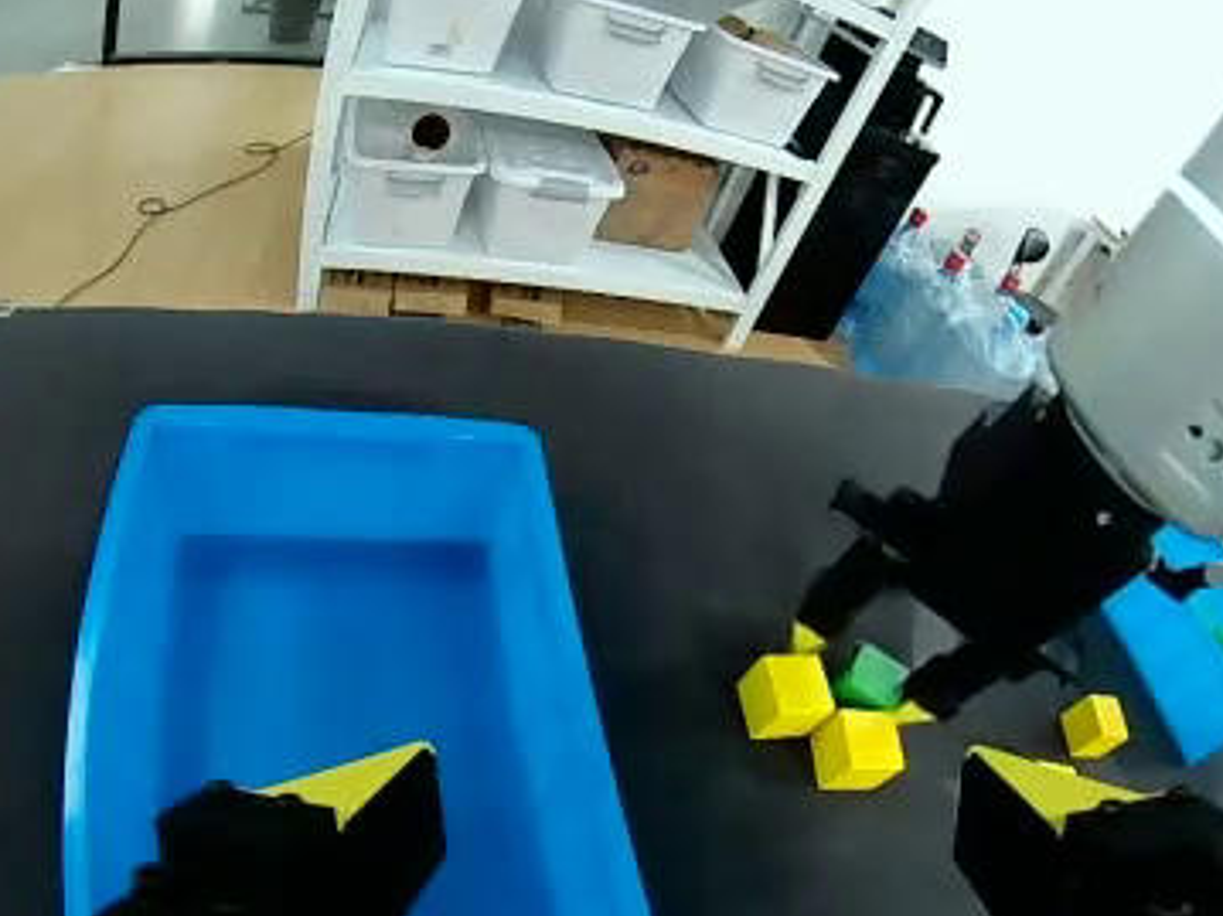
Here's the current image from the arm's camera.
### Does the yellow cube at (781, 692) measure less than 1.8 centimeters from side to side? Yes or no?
no

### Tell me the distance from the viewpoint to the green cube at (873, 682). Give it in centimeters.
33.9 centimeters

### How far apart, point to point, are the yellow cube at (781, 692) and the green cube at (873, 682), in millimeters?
56 millimeters

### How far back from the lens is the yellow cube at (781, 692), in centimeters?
31.3 centimeters

